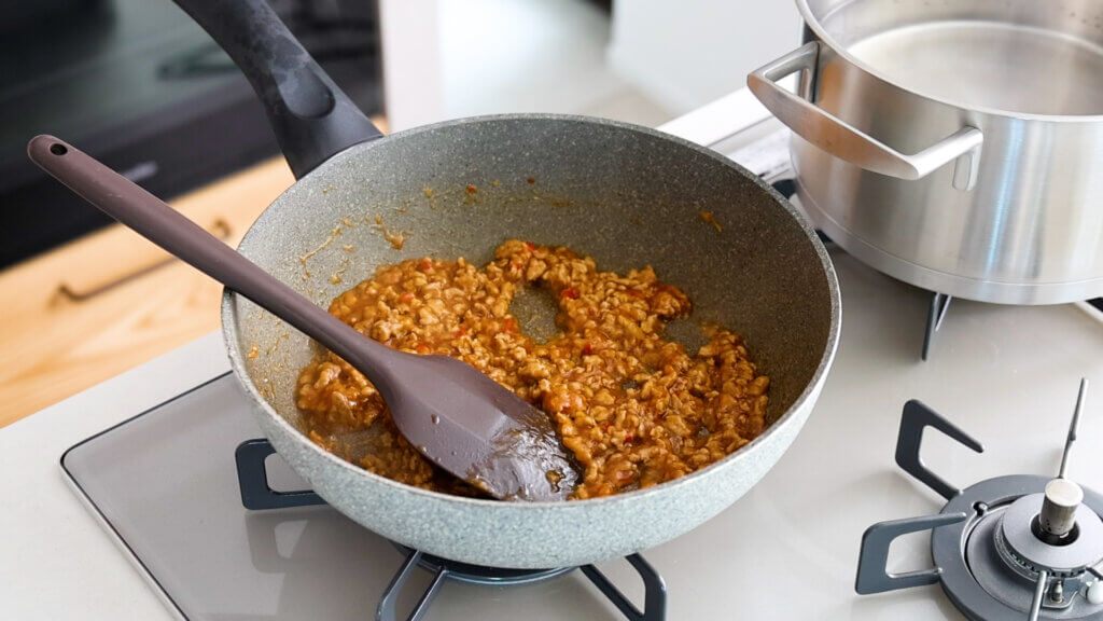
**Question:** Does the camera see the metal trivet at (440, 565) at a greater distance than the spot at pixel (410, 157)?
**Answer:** No.

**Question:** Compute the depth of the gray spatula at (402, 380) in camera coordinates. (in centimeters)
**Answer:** 73.4cm.

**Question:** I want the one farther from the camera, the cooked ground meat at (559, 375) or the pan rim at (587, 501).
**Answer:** The cooked ground meat.

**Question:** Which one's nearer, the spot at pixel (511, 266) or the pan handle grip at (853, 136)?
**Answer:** The pan handle grip at (853, 136).

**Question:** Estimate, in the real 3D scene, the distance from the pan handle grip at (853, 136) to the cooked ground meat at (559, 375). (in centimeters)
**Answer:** 17.4cm.

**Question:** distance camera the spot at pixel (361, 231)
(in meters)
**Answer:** 0.846m.

